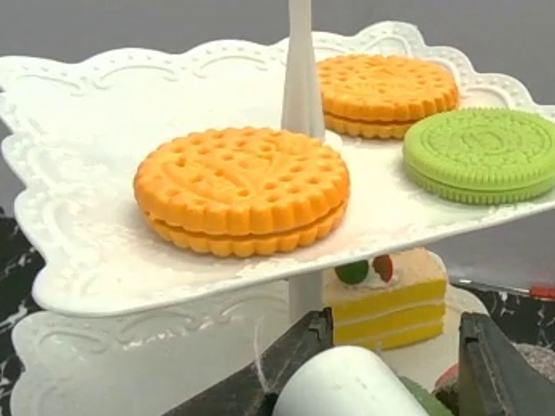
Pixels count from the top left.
Operator: Tell me the distance between the camera and pixel <23, 346>. In centimeters, please.
Robot: 29.8
Operator: Quick one: pixel <404, 198> nearer the lens than pixel <488, 402>? Return a boolean.
Robot: false
Operator: Who is nearer to the camera, pixel <450, 155> or pixel <249, 399>?
Robot: pixel <249, 399>
Operator: Checking: how far is pixel <544, 164> from my camera right now in centimeters?
Robot: 16.4
Operator: Tell me how far into the scene pixel <316, 152> sits, measured from the camera. In centimeters, please.
Robot: 17.0
Operator: Can you measure pixel <450, 155> to pixel <488, 402> in centimeters?
Robot: 9.6
